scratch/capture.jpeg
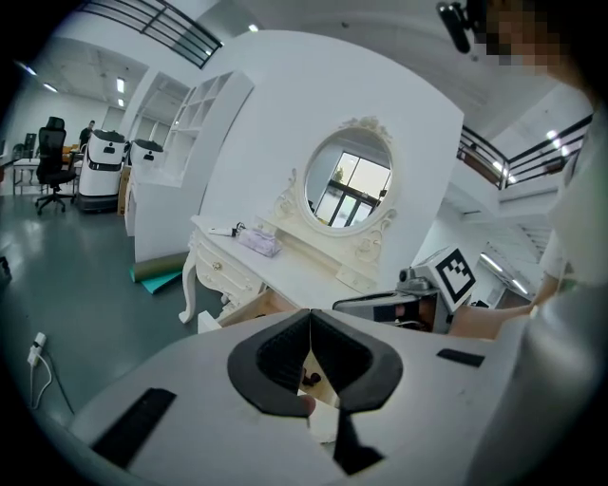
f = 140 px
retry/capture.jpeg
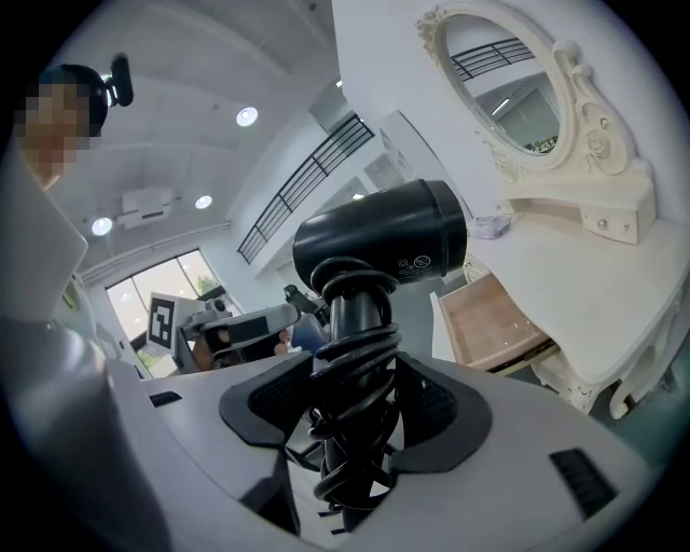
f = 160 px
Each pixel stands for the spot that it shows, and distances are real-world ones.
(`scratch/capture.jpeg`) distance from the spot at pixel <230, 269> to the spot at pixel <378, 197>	77.2 cm.
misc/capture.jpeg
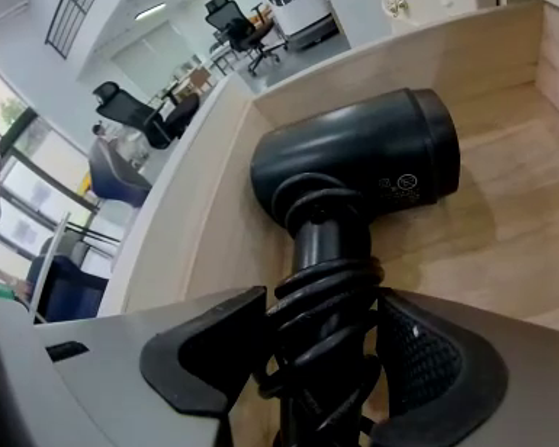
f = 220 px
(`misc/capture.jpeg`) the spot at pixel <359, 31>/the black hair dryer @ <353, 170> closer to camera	The black hair dryer @ <353, 170>.
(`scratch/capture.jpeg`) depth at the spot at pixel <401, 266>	65.7 cm.
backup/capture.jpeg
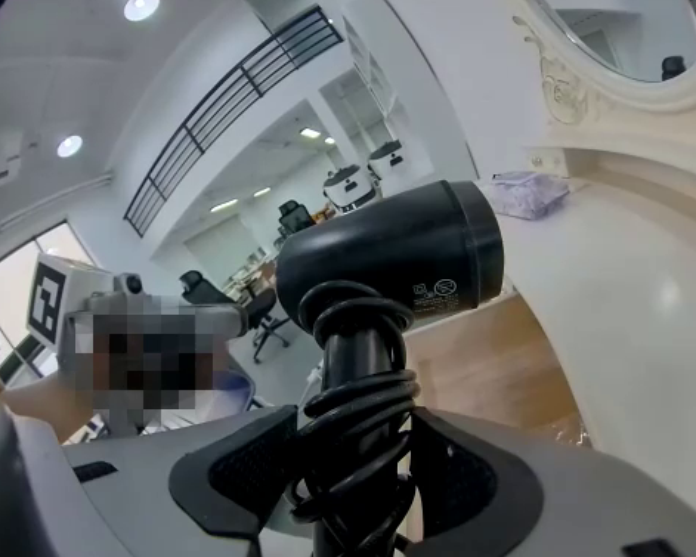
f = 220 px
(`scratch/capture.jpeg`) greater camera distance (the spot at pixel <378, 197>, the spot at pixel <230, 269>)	The spot at pixel <378, 197>.
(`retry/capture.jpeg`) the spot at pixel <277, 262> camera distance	542.9 cm.
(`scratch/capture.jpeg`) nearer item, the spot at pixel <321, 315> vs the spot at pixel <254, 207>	The spot at pixel <321, 315>.
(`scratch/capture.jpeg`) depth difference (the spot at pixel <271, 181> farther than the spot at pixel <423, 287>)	73.6 cm.
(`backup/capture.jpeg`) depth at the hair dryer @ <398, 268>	11.0 cm.
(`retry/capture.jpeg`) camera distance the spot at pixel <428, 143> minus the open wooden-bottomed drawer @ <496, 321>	81.4 cm.
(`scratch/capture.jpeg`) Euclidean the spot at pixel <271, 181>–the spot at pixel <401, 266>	91.5 cm.
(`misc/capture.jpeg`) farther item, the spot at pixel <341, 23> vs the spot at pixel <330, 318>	The spot at pixel <341, 23>.
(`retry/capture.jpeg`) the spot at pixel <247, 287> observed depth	505.6 cm.
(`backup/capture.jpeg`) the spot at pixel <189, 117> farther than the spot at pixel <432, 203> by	293.7 cm.
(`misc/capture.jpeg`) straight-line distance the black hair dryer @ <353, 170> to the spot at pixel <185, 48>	564.7 cm.
